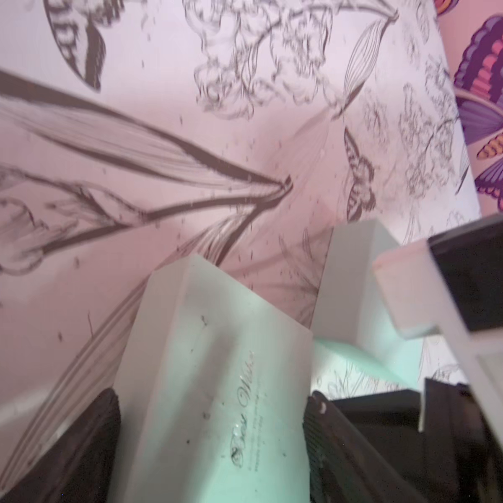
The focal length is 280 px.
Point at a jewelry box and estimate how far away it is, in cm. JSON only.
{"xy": [218, 382], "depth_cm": 10.7}
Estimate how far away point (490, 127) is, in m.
0.468
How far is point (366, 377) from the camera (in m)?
0.247
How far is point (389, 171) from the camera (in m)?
0.310
